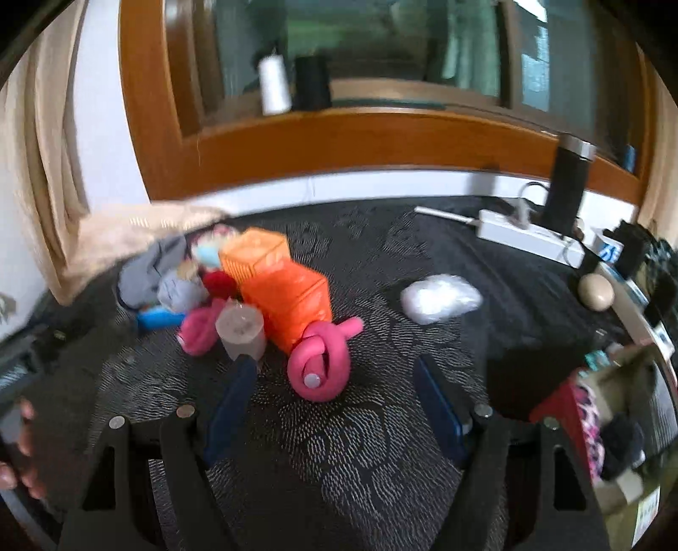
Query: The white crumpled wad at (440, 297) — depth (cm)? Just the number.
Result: 20.7
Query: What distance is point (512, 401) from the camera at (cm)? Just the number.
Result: 15.6
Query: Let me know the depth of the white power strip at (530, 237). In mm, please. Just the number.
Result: 289
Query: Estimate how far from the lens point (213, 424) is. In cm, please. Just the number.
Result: 6.7
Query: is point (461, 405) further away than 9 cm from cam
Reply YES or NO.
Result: NO
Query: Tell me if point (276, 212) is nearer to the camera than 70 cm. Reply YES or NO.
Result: YES
